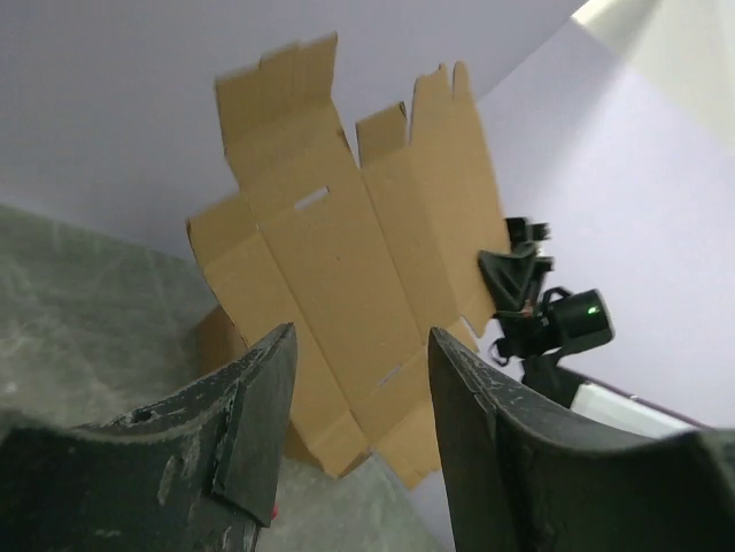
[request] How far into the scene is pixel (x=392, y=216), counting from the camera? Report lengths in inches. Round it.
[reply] Roughly 14 in.
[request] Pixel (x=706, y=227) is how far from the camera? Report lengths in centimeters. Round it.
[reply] Roughly 78 cm.
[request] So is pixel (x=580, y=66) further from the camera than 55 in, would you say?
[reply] No.
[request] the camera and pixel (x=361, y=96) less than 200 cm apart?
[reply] Yes.
